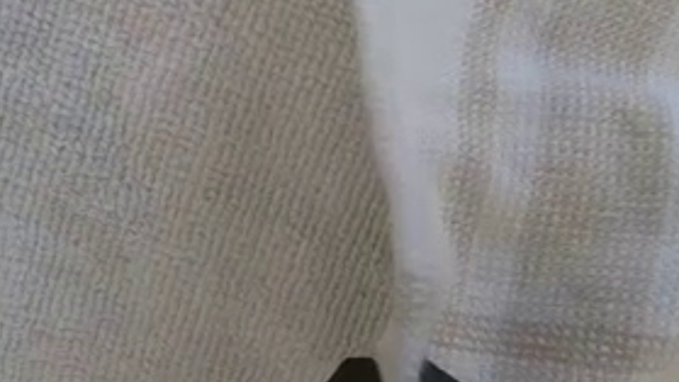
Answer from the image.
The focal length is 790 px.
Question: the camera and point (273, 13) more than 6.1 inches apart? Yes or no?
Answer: No

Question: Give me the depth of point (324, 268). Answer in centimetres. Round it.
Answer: Point (324, 268) sits about 13 centimetres away.

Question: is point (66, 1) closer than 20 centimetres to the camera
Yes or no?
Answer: Yes

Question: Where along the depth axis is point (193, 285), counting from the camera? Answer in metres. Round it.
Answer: Close to 0.13 metres.

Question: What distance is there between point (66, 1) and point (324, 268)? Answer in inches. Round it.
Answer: ~2 inches

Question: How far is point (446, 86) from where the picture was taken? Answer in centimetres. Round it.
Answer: 13 centimetres.

